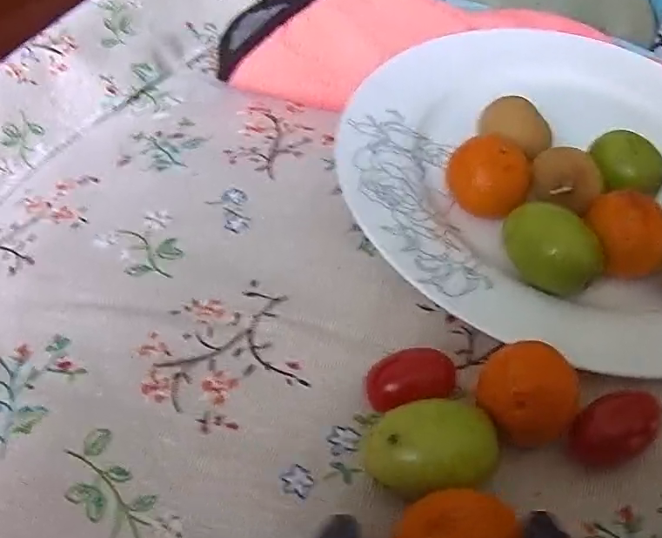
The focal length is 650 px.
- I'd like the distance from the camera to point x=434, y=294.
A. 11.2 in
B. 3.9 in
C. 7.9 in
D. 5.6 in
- C. 7.9 in
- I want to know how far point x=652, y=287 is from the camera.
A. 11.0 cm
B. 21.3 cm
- B. 21.3 cm
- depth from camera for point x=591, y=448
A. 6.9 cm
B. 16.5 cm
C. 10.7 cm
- B. 16.5 cm
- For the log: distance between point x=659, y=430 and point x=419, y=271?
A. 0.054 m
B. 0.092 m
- B. 0.092 m
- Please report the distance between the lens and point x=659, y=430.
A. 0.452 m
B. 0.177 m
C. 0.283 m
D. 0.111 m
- B. 0.177 m
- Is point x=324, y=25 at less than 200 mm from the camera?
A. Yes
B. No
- B. No
